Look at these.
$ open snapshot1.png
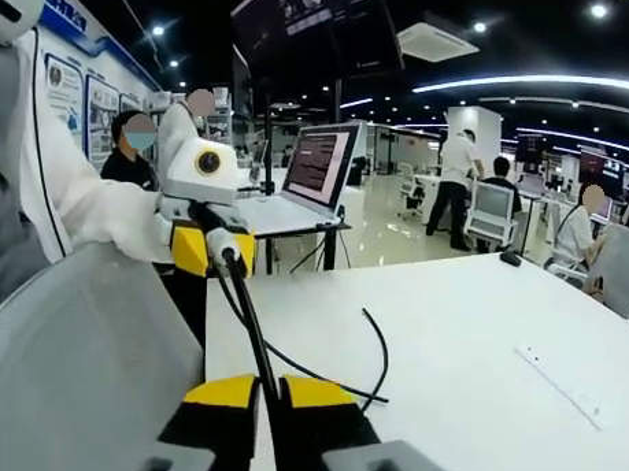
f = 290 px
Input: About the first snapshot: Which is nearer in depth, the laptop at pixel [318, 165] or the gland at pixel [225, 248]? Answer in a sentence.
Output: Depth-wise, of the laptop at pixel [318, 165] and the gland at pixel [225, 248], the nearer is the gland.
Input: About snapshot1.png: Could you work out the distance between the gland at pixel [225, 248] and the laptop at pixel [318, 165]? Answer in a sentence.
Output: Taking depth into account, the gland at pixel [225, 248] and the laptop at pixel [318, 165] are 25.3 inches apart.
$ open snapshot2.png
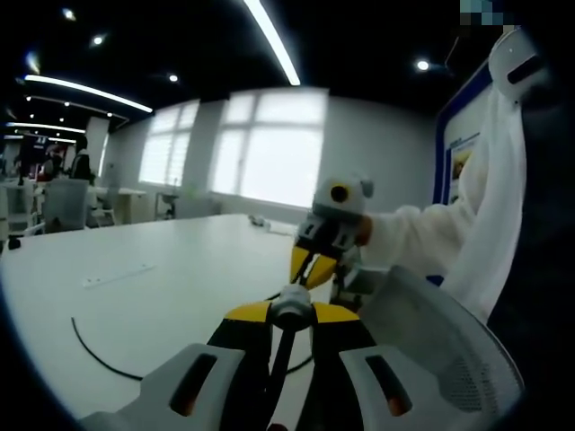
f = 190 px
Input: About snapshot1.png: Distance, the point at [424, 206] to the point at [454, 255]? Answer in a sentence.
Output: The point at [424, 206] and the point at [454, 255] sit about 49.7 inches from each other.
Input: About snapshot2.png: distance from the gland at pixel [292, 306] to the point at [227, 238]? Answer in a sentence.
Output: The point at [227, 238] lies at a distance from the gland at pixel [292, 306] of about 42.3 inches.
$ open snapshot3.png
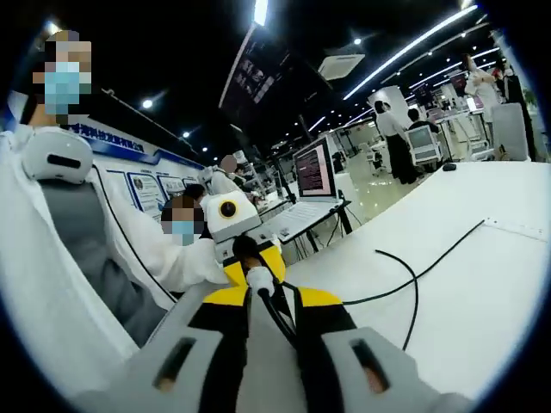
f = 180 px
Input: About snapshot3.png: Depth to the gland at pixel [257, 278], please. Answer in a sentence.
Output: The camera is separated from the gland at pixel [257, 278] by 5.7 inches.
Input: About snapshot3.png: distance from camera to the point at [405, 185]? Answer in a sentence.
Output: The point at [405, 185] appears at a camera distance of 105.6 inches.
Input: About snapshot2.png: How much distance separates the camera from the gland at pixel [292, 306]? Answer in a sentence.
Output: The picture puts the gland at pixel [292, 306] at a depth of 3.6 inches.
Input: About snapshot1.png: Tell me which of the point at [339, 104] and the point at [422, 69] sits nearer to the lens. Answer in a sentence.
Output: Between the point at [339, 104] and the point at [422, 69], the lens is nearest to the point at [339, 104].
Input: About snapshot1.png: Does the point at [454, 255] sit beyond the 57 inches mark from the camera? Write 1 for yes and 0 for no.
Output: 1
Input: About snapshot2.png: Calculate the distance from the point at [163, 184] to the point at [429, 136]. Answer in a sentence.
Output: Going straight from the point at [163, 184] to the point at [429, 136] covers 181.2 inches.
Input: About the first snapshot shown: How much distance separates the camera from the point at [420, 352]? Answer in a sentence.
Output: Looking through the camera, the point at [420, 352] is about 18.3 inches away.
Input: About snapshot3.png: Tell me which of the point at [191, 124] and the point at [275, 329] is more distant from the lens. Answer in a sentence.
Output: Seen from the camera, of the point at [191, 124] and the point at [275, 329] the further one is the point at [191, 124].
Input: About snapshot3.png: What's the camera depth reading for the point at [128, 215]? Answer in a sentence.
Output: The camera is separated from the point at [128, 215] by 11.3 inches.
